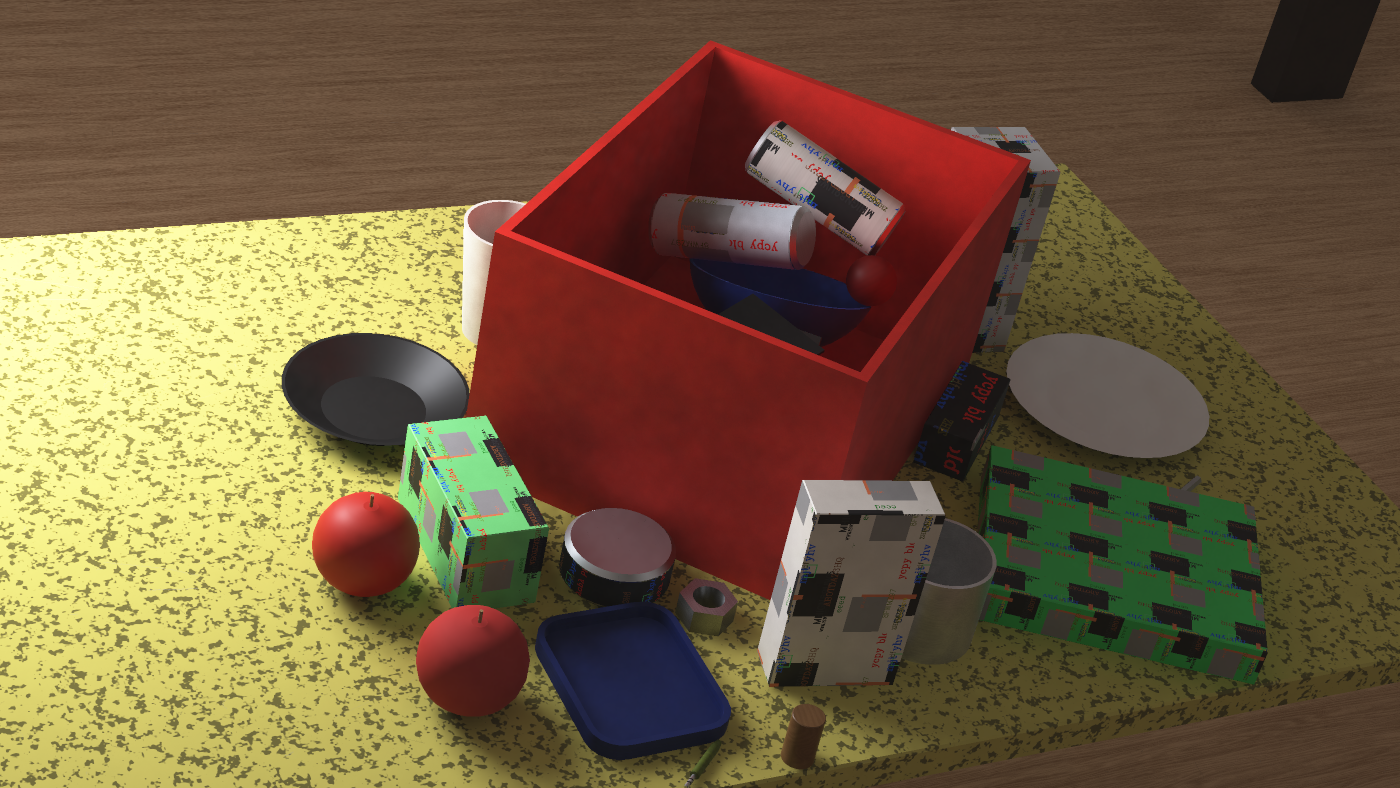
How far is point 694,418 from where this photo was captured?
173.7cm

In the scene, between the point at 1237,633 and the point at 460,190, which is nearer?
the point at 1237,633

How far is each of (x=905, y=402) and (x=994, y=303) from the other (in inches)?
10.99

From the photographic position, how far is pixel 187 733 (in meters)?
1.569

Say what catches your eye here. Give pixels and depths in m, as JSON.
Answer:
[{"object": "box", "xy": [472, 513], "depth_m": 1.693}, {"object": "plate", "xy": [372, 387], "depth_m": 1.910}]

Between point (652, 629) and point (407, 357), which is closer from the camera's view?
point (652, 629)

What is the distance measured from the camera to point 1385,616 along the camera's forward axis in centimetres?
191.8

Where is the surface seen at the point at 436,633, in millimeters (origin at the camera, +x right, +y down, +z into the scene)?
(-180, 163, 1601)

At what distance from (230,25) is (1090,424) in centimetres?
213.8

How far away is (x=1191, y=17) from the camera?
14.766 feet

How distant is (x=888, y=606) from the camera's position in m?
1.686

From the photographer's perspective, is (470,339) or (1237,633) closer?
(1237,633)

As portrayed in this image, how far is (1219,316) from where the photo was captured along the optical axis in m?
3.612

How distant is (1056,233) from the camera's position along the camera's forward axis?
2.330 metres

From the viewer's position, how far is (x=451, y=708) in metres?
1.603

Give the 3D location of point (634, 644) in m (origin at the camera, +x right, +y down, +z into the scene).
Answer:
(-0.048, 0.183, 1.718)

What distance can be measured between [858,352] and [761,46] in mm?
2062

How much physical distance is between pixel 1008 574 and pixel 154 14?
2.370m
